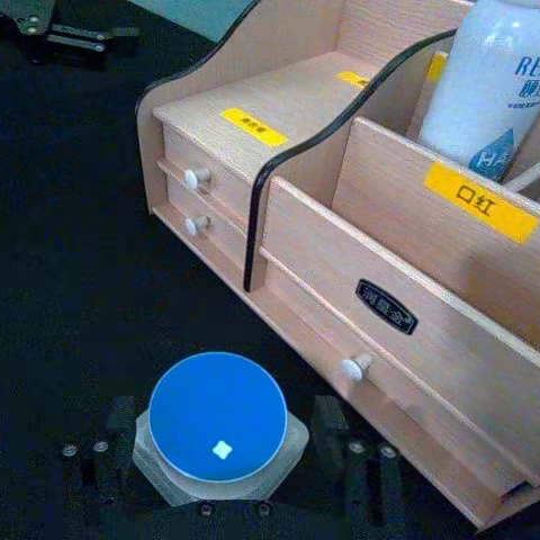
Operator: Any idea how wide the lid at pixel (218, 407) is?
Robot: 5.2 cm
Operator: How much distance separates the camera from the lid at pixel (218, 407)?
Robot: 17.1 cm
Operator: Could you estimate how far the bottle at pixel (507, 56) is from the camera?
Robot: 17.3 cm
